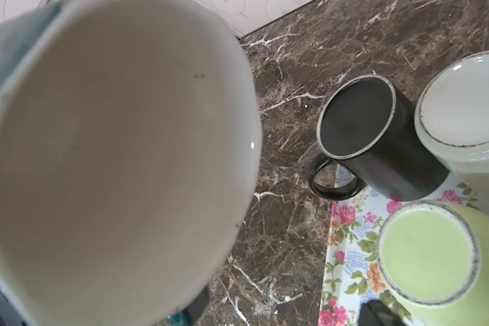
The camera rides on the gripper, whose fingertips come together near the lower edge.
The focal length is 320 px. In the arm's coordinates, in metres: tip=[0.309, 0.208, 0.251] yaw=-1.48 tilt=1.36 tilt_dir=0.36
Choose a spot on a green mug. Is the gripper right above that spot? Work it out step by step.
Green mug: at (477, 282)
Going straight down, the gripper lands at: (231, 318)
Offset right in the image ≈ 0.032 m
Offset up in the image ≈ 0.034 m
Image right, in the arm's axes = (cos(yaw), sin(yaw)) = (cos(-1.48), sin(-1.48)) = (0.091, -0.996)
Image up, in the arm's axes = (-sin(yaw), cos(yaw)) = (0.996, 0.091)
Move = offset right · image right + offset up · image up = 0.032 · (0.091, -0.996) + 0.034 · (0.996, 0.091) = (0.037, -0.029) m
New position = tip + move = (0.309, 0.208) + (0.037, -0.029) = (0.346, 0.179) m
Distance to move = √(0.037² + (-0.029)²) = 0.047 m
Lined up (within 0.02 m)? 0.047 ≥ 0.02, so no
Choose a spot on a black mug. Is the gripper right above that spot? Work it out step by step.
Black mug: at (367, 137)
Going straight down, the gripper lands at: (231, 318)
Offset right in the image ≈ 0.007 m
Offset up in the image ≈ 0.151 m
Image right, in the arm's axes = (cos(yaw), sin(yaw)) = (cos(-1.48), sin(-1.48)) = (0.091, -0.996)
Image up, in the arm's axes = (-sin(yaw), cos(yaw)) = (0.996, 0.091)
Move = offset right · image right + offset up · image up = 0.007 · (0.091, -0.996) + 0.151 · (0.996, 0.091) = (0.151, 0.007) m
New position = tip + move = (0.309, 0.208) + (0.151, 0.007) = (0.460, 0.215) m
Distance to move = √(0.151² + 0.007²) = 0.151 m
Lined up (within 0.02 m)? 0.151 ≥ 0.02, so no
